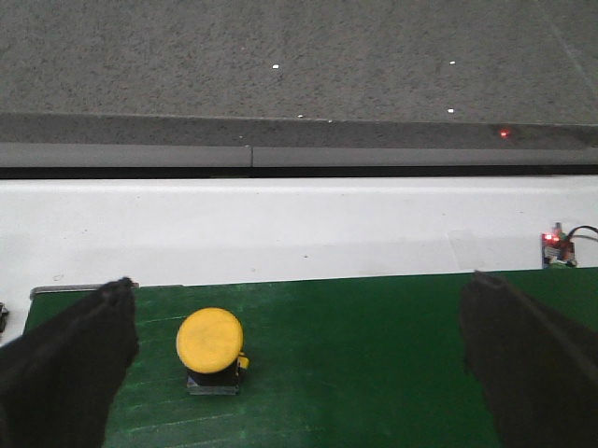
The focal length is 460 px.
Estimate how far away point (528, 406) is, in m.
0.077
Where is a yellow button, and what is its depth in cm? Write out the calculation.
Pixel: (210, 335)
Edge pixels: (177, 340), (242, 340)
Size in pixels = 242 - 177 = 65 px
Physical size ≈ 3.6 cm
Distance = focal length × physical size / size in pixels = 460 × 3.6 / 65 = 25.5 cm
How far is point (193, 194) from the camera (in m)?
0.498
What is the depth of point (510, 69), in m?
0.529
